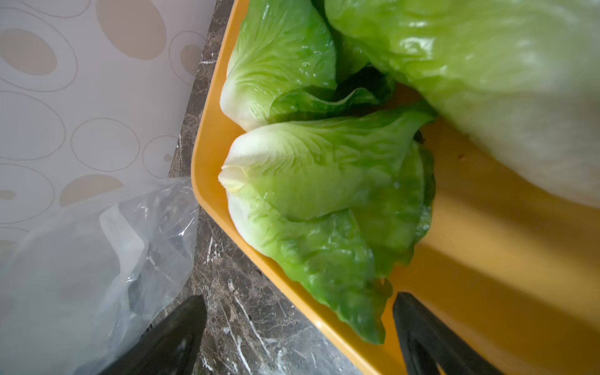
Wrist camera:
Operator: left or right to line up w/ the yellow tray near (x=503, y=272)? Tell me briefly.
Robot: To reach the yellow tray near (x=503, y=272), the hand has to go right.
